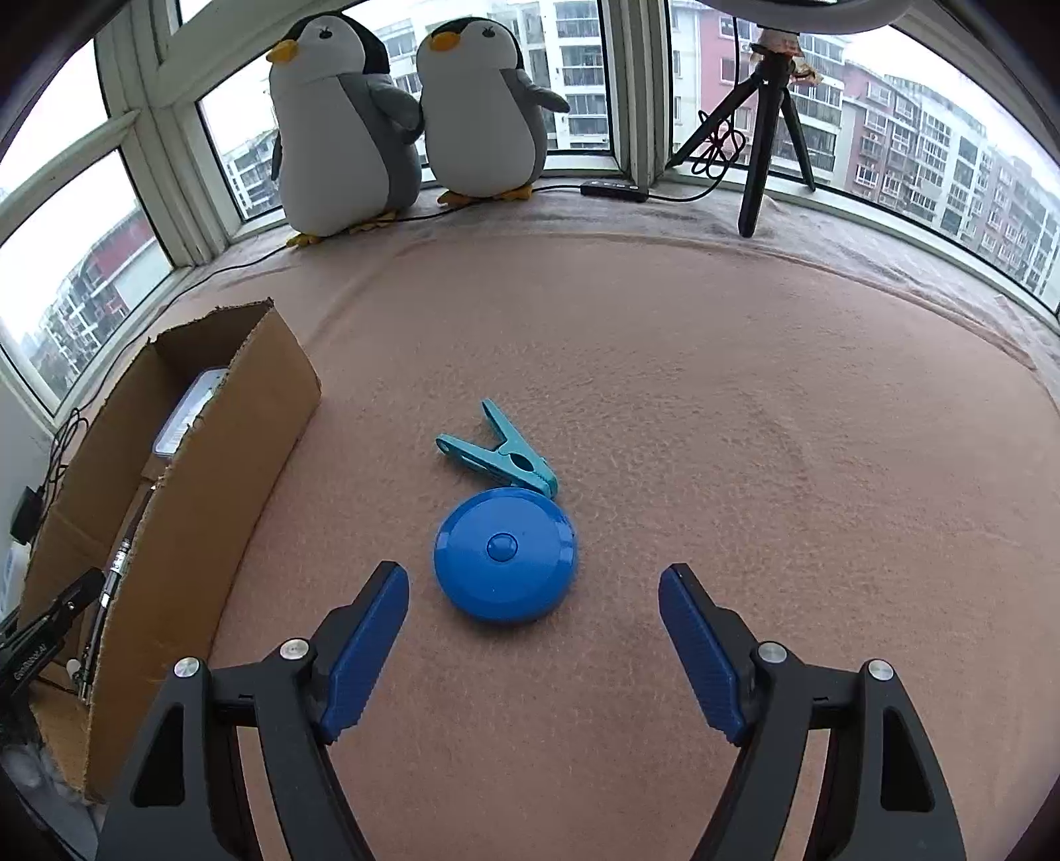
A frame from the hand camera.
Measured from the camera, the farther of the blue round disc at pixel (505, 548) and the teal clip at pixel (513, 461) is the teal clip.
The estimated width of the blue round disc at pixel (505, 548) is 4.9 centimeters.
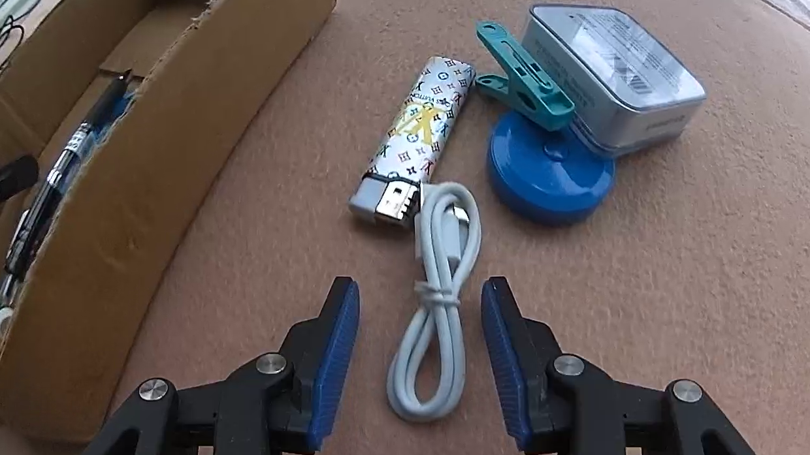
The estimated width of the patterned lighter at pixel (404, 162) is 2.1 centimeters.
